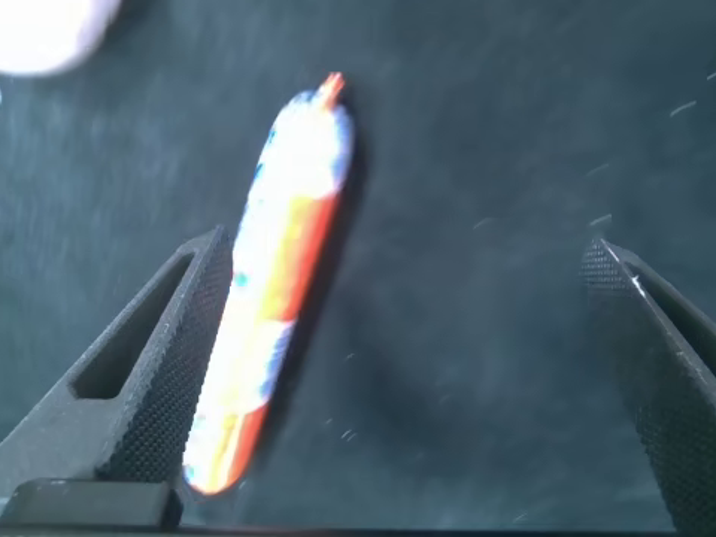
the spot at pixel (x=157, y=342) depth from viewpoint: 3.5 inches.
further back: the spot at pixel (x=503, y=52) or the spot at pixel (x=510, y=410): The spot at pixel (x=510, y=410).
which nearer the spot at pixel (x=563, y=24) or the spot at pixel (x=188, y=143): The spot at pixel (x=563, y=24).
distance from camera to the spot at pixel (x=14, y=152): 7.4 inches.
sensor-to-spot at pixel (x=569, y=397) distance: 7.7 inches.
